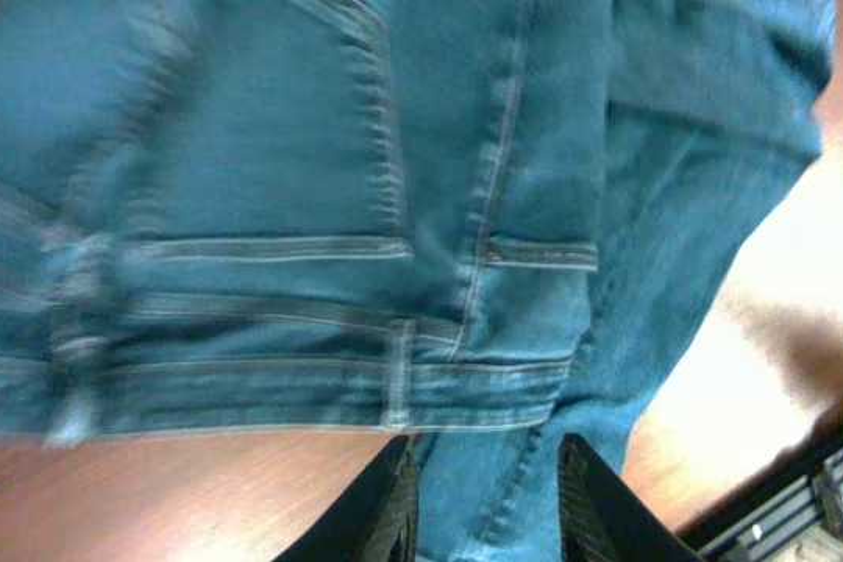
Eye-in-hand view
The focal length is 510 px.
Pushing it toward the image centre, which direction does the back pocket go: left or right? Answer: Right
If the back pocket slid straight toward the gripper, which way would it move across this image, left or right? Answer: Right
